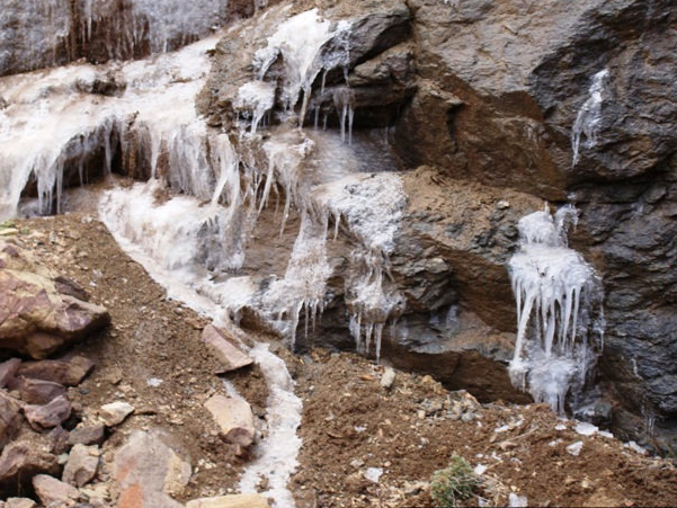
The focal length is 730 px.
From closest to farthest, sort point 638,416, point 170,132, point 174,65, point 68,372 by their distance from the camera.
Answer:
point 68,372 → point 638,416 → point 170,132 → point 174,65

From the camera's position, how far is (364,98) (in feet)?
23.3

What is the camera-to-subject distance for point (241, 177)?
7.32m

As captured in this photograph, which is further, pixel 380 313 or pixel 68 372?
pixel 380 313

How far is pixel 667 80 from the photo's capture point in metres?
5.95

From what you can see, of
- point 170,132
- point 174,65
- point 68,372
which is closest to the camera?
point 68,372

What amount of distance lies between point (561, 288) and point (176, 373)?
3223mm

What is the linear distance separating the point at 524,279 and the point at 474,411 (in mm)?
1177

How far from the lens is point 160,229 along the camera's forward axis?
7.41 metres

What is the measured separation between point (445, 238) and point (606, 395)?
1.94 meters

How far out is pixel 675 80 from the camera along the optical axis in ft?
19.5

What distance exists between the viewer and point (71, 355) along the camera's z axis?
5.39m

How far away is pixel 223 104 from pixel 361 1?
1.74 m

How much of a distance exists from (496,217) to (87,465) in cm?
384

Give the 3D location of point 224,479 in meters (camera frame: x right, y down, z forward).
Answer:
(-0.78, 1.54, 4.99)

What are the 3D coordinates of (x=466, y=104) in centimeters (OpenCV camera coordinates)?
(116, -135, 662)

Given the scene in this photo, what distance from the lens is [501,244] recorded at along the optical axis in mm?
6305

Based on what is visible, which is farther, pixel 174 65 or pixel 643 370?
pixel 174 65

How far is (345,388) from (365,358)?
683mm

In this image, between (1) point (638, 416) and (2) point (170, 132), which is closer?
(1) point (638, 416)

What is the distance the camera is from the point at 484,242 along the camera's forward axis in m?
6.33

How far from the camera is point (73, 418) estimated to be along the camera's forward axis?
197 inches

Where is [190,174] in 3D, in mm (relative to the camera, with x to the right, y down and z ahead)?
(-1573, -853, 7779)
